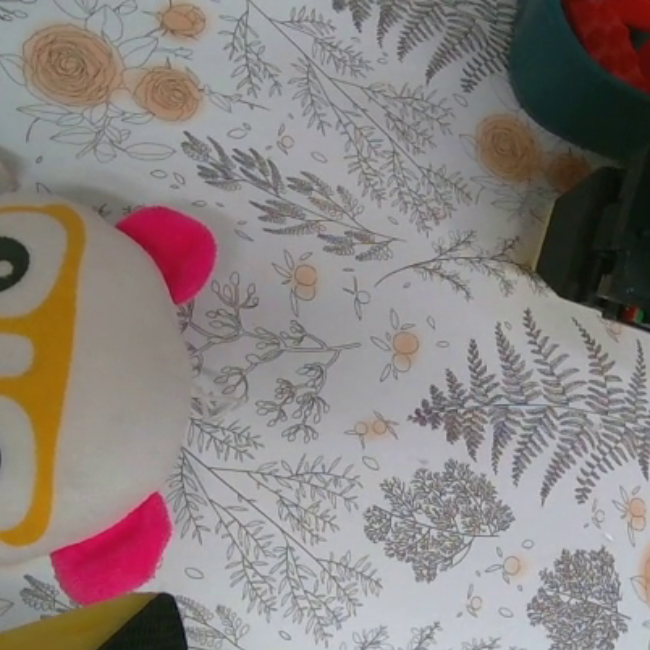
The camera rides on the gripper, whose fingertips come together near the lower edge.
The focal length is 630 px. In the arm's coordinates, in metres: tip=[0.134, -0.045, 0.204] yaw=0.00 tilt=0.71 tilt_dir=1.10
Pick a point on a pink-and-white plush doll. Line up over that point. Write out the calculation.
Pink-and-white plush doll: pixel (13, 396)
Where the gripper would land: (263, 540)
Error right in the picture ≈ -0.082 m
Error up in the picture ≈ 0.048 m
Picture right, in the arm's axes = (cos(yaw), sin(yaw)) = (cos(0.00), sin(0.00)) = (1.000, 0.000)
Picture up, in the arm's axes = (-sin(yaw), cos(yaw)) = (0.000, 1.000)
Move = error right × picture right + error up × picture up = -0.082 × (1.000, 0.000) + 0.048 × (0.000, 1.000) = (-0.082, 0.048) m
Goal = tip + move = (0.134, -0.045) + (-0.082, 0.048) = (0.052, 0.003) m
Distance to move = √((-0.082)² + 0.048²) = 0.095 m
Lined up before the move (within 0.02 m)? 0.095 ≥ 0.02, so no
